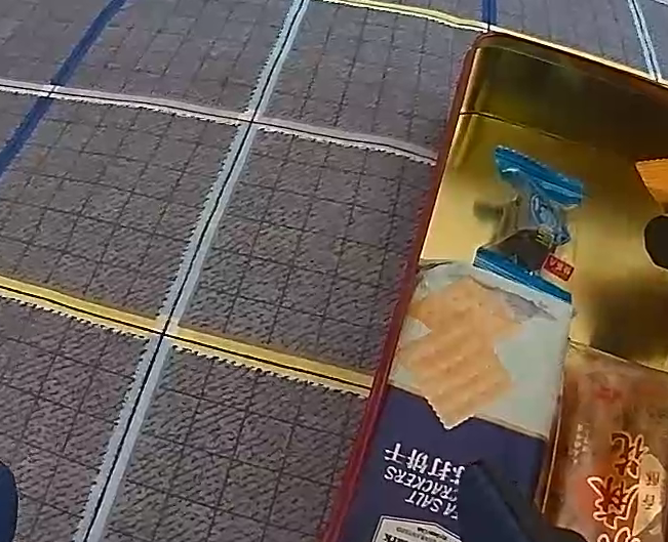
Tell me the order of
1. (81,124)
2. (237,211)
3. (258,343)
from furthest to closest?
1. (81,124)
2. (237,211)
3. (258,343)

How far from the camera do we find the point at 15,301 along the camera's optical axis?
21.6cm

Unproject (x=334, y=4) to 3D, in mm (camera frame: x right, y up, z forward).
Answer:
(4, 147, 328)

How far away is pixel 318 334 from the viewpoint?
0.719 ft

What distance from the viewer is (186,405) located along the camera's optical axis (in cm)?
20.1

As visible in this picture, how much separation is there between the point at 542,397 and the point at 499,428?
0.019 metres

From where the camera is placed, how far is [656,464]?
6.99 inches

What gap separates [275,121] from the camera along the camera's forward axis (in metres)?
0.275

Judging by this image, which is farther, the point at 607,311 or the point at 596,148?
the point at 596,148

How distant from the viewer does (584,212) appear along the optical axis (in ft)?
0.841

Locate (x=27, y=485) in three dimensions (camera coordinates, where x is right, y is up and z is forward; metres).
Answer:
(-0.099, -0.070, 0.180)

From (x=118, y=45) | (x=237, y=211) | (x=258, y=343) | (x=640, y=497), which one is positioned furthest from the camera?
(x=118, y=45)

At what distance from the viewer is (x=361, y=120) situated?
0.911ft

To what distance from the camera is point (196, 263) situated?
0.758 ft

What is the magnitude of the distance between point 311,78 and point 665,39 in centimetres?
23.9

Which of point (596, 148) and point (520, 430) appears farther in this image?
point (596, 148)

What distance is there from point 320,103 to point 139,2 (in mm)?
134

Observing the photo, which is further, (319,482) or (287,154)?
(287,154)

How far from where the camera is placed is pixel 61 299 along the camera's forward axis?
21.8 cm

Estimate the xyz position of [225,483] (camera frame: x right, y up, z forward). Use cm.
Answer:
(-3.3, -6.7, 18.8)

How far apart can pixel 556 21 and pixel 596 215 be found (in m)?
0.151

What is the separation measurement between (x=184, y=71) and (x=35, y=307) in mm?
140

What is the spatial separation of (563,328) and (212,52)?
21.2 cm
